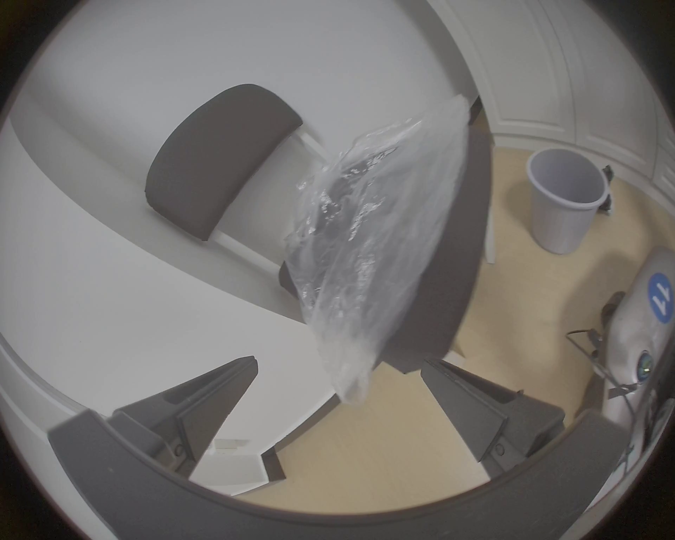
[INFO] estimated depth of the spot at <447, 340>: 0.135 m
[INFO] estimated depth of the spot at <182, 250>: 0.248 m
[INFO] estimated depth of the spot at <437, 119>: 0.198 m
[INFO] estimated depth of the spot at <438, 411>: 0.389 m
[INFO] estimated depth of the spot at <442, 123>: 0.191 m
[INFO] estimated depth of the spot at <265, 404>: 0.411 m
